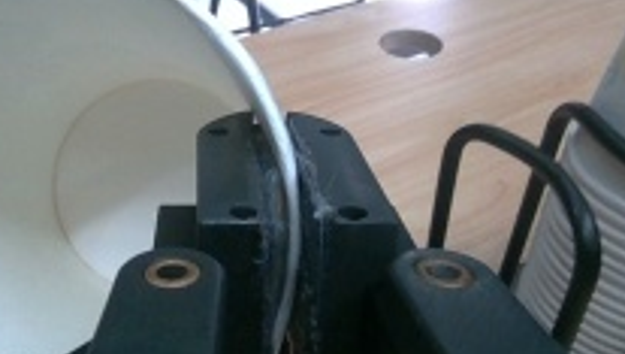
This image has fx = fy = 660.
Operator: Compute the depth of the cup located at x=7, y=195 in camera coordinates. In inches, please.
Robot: 6.4 in.
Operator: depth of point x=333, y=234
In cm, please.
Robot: 7.9 cm.
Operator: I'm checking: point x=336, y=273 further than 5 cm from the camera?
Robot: Yes.
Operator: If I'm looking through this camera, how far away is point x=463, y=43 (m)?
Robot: 0.546 m.
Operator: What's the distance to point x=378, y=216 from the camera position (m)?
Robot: 0.081 m.
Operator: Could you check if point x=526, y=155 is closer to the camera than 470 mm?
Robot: Yes.
